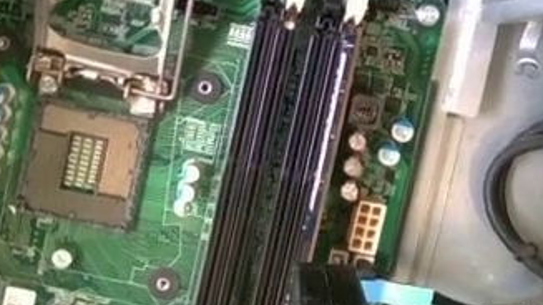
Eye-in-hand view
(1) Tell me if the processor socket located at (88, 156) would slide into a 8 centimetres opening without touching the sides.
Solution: Yep.
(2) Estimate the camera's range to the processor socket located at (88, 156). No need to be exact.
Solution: About 9 inches.
